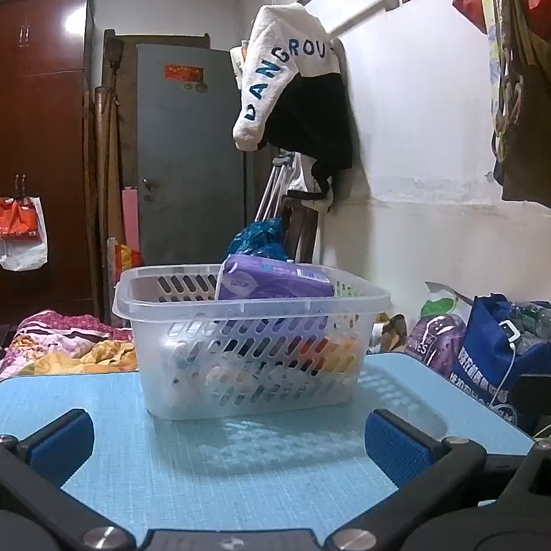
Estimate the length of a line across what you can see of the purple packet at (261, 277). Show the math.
Real span ≈ 11.6 cm
Edge pixels: (220, 277), (328, 277)
Apparent span = 328 - 220 = 108 px
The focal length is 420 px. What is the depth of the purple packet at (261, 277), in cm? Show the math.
Depth = focal length · real span / apparent span = 420 · 11.6 / 108 = 45.1 cm
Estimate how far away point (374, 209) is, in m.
1.407
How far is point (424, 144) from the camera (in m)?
1.092
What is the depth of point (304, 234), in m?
1.870
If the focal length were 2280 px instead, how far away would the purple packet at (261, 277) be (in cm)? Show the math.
Depth = focal length · real span / apparent span = 2280 · 11.6 / 108 = 244.9 cm
